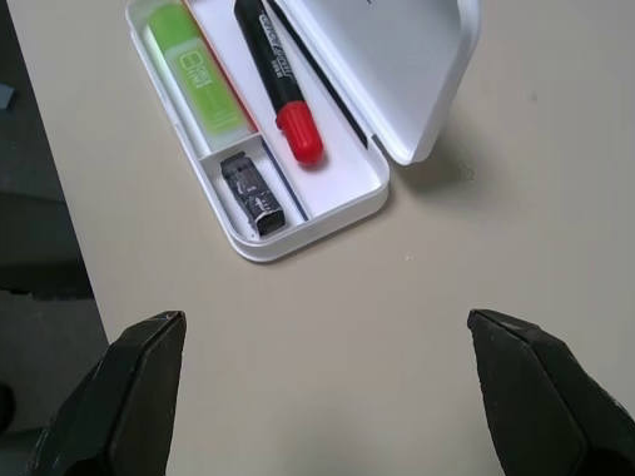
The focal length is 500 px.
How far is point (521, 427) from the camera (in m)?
0.095
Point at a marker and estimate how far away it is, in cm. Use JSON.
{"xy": [294, 119], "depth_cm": 25.6}
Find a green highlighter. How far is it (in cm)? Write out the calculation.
Position in the image: (212, 100)
Edges: (178, 84), (216, 65)
Size in the image = sqrt((216 - 178)^2 + (84 - 65)^2) = 42 px
True size: about 2.4 cm
Depth = focal length * true size / size in the image = 500 * 2.4 / 42 = 28.6 cm
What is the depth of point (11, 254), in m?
0.432
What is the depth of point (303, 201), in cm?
25.0
